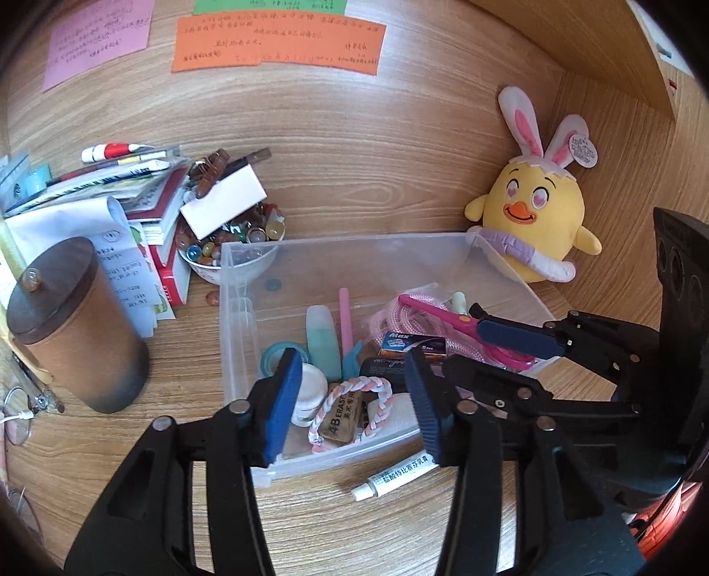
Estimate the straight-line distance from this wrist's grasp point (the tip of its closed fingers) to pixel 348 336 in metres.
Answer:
0.090

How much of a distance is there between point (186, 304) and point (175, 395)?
0.098 metres

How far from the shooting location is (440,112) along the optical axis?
27.2cm

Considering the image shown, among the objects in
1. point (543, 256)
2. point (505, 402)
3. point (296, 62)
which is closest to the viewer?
point (505, 402)

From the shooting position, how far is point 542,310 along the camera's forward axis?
0.203 m

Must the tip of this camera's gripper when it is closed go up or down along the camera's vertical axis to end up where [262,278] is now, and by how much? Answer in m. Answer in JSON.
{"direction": "up", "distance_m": 0.042}

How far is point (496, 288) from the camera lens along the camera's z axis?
0.841 feet

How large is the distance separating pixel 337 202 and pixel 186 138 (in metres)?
0.193

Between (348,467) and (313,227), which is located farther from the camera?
(313,227)

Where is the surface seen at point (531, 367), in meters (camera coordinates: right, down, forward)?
(0.119, 0.055, 0.150)

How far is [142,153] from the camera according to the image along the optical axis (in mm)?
172

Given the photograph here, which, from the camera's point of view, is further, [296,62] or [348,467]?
[296,62]

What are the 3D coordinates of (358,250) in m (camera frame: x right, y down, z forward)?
(0.003, -0.031, 0.232)

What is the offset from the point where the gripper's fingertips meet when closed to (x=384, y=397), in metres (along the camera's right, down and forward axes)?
(0.017, 0.029, 0.016)

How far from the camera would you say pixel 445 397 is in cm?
8.1

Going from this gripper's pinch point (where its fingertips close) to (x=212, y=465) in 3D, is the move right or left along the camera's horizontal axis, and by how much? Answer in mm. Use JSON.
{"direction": "left", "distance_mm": 35}

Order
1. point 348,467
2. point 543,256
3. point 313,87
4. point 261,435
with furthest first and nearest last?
1. point 543,256
2. point 313,87
3. point 348,467
4. point 261,435

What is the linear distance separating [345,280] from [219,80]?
0.235 m

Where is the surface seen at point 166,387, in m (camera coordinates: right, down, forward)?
(-0.151, 0.082, 0.170)

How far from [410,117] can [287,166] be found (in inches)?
6.05

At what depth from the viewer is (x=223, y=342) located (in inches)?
5.12

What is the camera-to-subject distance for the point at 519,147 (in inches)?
13.05

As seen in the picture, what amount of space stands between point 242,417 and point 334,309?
0.627ft

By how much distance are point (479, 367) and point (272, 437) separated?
3.90 inches

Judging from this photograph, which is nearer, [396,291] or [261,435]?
[261,435]

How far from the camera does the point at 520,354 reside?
6.02 inches

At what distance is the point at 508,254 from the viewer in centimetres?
29.8
